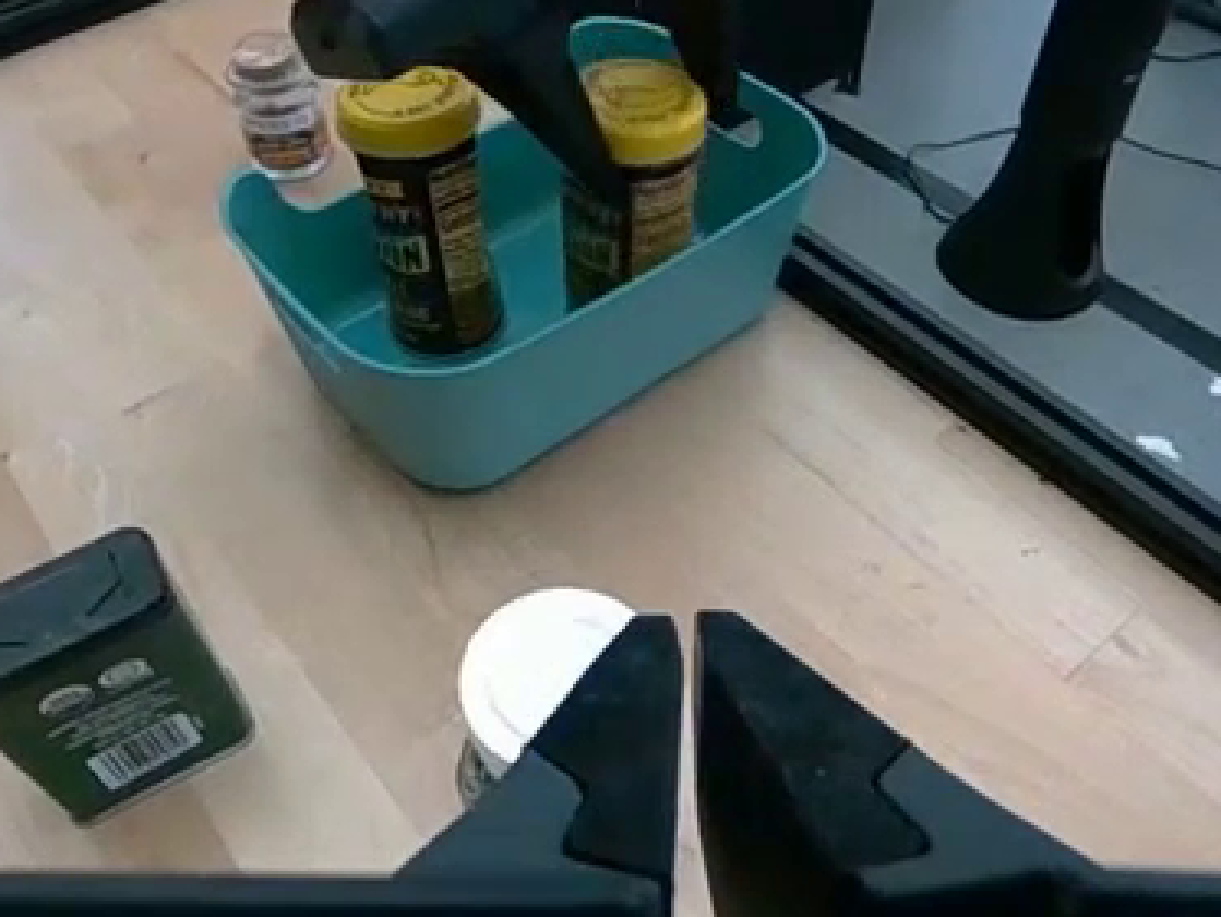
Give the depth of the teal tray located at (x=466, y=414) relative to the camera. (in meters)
0.344 m
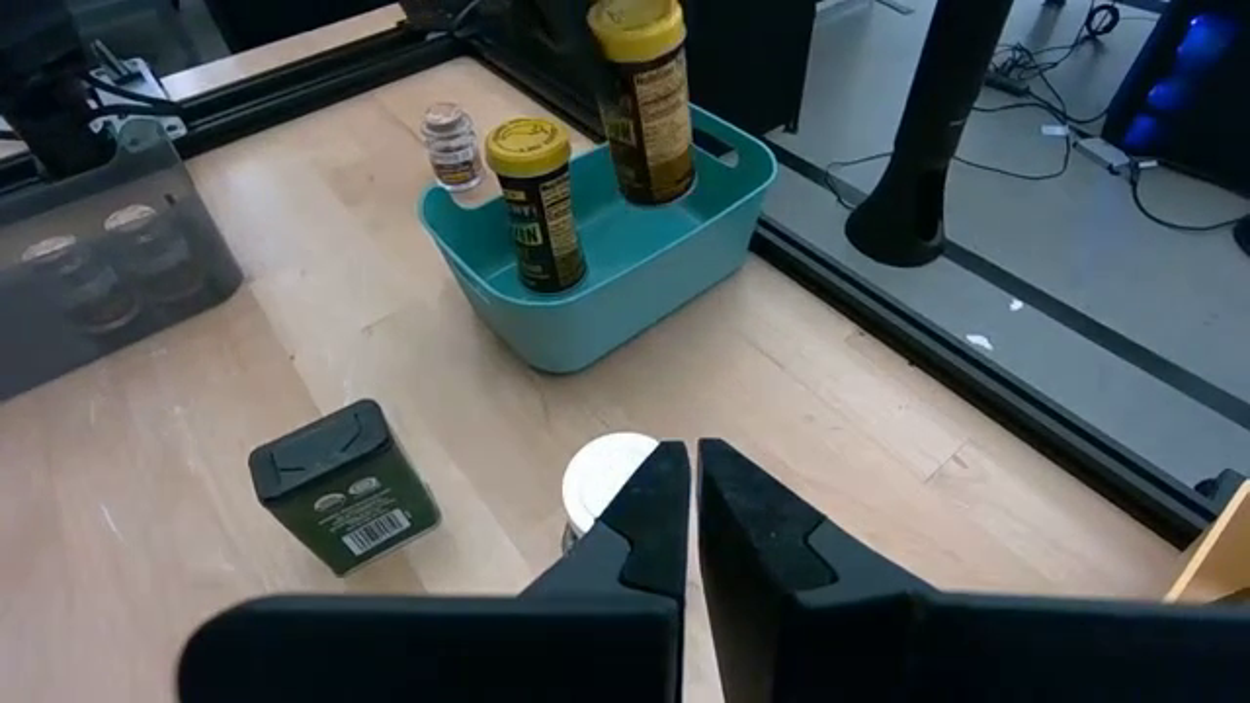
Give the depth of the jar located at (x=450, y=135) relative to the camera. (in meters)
0.489 m
